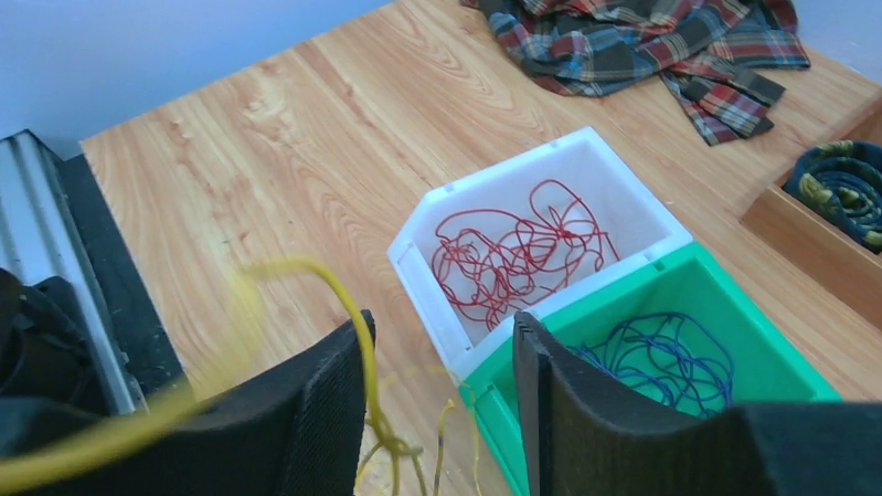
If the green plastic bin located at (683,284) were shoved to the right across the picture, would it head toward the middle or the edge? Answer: The edge
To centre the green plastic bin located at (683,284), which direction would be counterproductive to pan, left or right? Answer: Left
